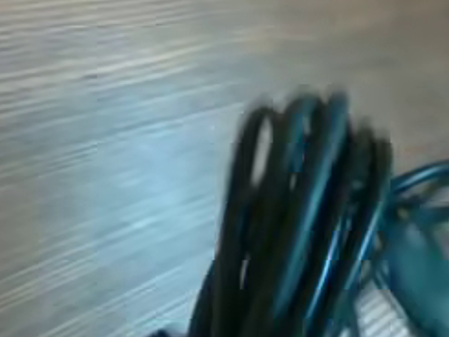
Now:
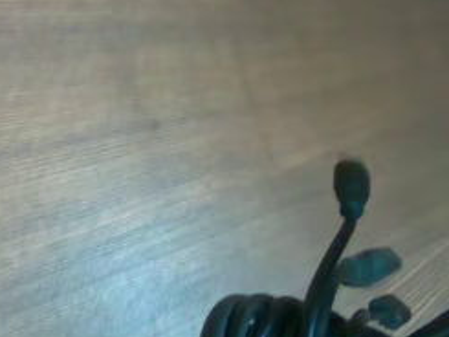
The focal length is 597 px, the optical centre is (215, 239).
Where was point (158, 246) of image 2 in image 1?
[205, 97]
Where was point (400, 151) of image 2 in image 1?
out of view
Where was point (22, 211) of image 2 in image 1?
[54, 33]
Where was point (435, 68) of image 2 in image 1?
out of view
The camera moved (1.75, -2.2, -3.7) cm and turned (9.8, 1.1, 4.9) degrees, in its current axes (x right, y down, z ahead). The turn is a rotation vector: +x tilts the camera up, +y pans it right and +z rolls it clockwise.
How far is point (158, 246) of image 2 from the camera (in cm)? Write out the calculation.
Match in image 1: (205, 97)
Lens distortion: small
Corrected for the turn = (205, 97) rotated by (-9.8, -1.1, -4.9) degrees = (186, 203)
Shift in y = 203 - 246 = -43 px
Pixels from centre = 203 - 239 = -36 px
Depth = (focal length · move down - pixels from centre · move ahead) / shift = (597 · (-2.2) - (-36) · (-3.7)) / (-43) = (-1313.4 - 133.2) / (-43) = -1446.6 / (-43) = 33.6 cm
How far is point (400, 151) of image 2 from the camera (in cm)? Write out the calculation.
Match in image 1: out of view, so can't triangulate
Depth ≈ 54.9 cm
